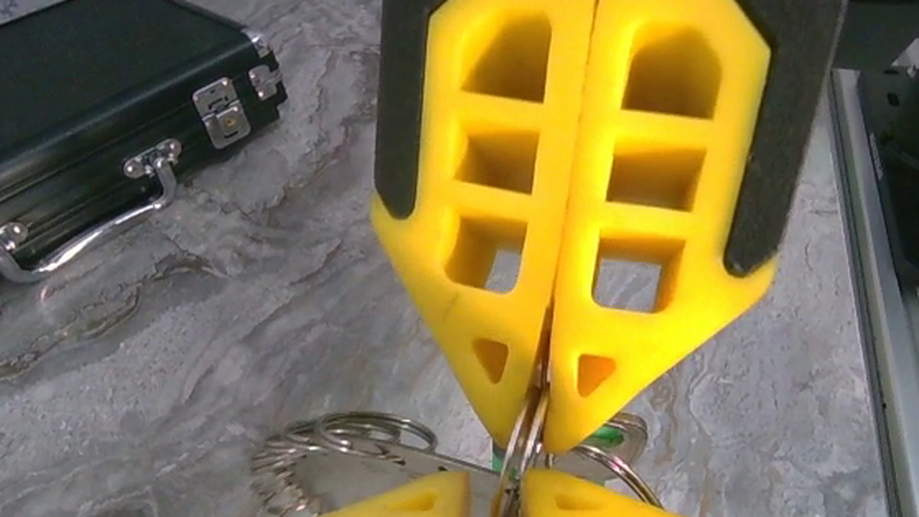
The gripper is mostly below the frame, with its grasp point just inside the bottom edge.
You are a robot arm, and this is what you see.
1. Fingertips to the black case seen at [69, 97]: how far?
Approx. 39.7 centimeters
